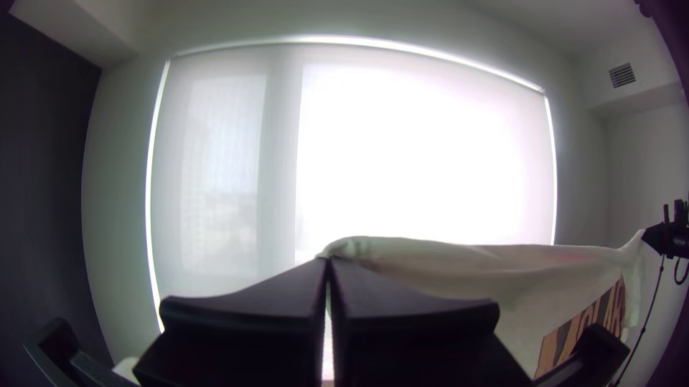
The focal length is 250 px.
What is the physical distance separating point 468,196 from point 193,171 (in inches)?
41.50

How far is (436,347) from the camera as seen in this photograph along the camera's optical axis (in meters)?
0.039

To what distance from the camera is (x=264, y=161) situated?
84.3 centimetres

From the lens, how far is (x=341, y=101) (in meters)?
0.846

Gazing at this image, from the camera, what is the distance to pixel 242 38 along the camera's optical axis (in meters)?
0.837

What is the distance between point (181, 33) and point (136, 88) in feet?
1.115

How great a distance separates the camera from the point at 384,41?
0.838 meters

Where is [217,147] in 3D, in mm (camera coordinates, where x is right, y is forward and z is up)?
(-404, 843, 187)

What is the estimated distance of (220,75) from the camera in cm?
84.8

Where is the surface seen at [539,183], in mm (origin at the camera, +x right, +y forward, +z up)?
(1008, 851, 72)

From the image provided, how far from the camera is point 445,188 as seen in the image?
842mm

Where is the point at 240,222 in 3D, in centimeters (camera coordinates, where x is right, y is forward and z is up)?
(-30.5, 83.7, -8.6)

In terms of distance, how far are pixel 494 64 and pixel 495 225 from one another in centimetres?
74.8

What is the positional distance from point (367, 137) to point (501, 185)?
0.607 meters

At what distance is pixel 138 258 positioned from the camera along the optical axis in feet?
2.682

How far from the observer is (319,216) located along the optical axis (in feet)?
2.745

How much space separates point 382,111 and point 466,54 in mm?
529

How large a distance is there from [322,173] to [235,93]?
46.5 cm
